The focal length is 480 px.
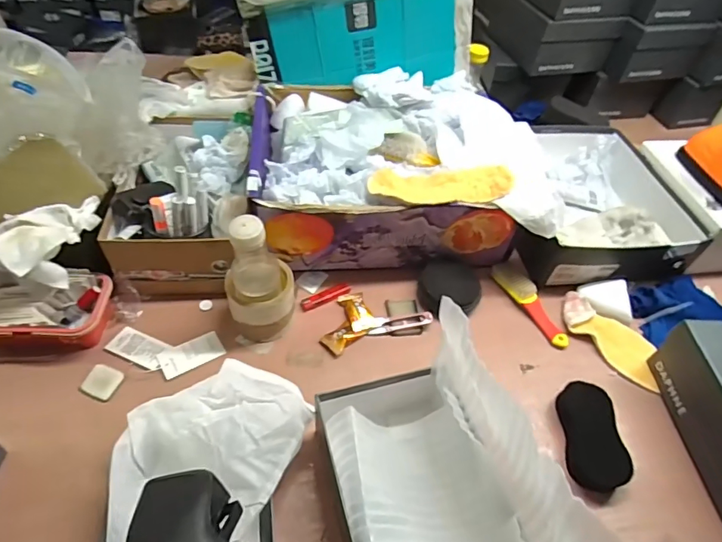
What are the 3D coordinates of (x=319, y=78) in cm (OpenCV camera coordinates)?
(-7.1, -33.1, 82.3)

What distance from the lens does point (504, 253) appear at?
73.6 centimetres

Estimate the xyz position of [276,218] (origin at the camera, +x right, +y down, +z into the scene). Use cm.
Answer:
(-11.4, -7.0, 64.1)

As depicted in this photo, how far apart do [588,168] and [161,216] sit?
29.43 inches

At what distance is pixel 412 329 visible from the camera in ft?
2.233

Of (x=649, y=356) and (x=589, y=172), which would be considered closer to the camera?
(x=649, y=356)

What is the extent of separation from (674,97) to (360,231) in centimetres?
83.3

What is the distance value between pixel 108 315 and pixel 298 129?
0.401 meters

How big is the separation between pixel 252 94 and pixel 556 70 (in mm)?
623

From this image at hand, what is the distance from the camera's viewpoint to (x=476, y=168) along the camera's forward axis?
674 mm

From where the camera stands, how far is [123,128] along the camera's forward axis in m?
0.685

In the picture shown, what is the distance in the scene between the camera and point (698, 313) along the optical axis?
691mm

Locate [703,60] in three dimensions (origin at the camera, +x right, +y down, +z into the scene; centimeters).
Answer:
(67.7, -41.5, 94.2)

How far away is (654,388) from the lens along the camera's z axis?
64.5 cm

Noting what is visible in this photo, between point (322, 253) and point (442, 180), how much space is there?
0.203 metres

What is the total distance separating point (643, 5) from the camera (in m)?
0.898

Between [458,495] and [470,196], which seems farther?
[470,196]

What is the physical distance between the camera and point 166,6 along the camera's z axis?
237.6 centimetres

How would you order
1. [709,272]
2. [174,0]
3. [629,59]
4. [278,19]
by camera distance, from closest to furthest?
[278,19], [709,272], [629,59], [174,0]

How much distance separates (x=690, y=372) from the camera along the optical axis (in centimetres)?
58.9

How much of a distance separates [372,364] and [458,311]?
0.750 ft

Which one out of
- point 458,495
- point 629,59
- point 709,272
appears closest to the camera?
point 458,495

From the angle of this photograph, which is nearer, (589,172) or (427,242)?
(427,242)
